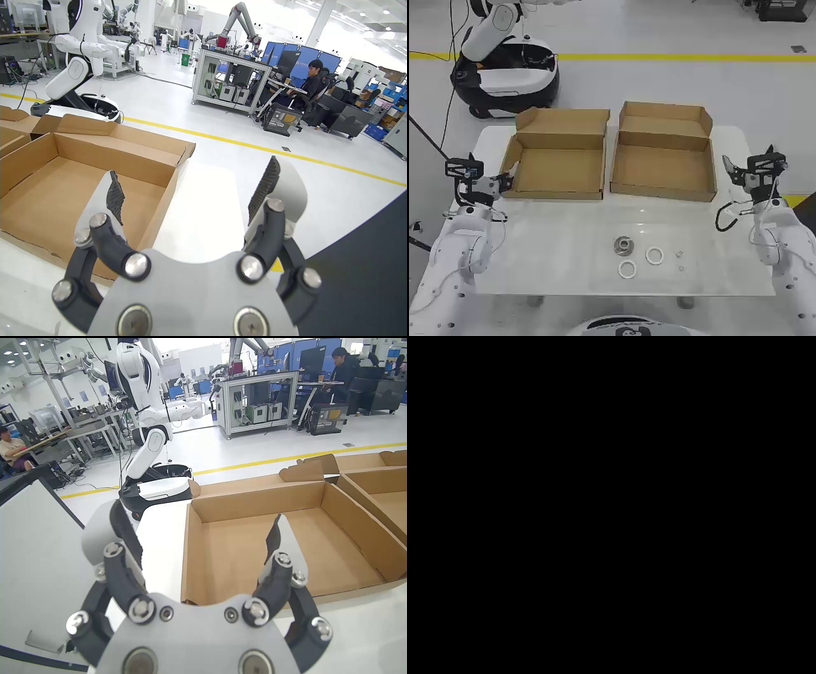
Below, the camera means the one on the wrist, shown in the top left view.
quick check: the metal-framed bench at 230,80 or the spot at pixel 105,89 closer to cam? The spot at pixel 105,89.
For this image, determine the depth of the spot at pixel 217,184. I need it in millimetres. Around 404mm.
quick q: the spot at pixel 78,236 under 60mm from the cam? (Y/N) N.
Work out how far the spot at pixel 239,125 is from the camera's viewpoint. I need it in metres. Around 2.471m.
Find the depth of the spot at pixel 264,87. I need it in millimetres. Around 2814mm.
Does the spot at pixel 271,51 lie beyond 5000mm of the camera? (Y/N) N.
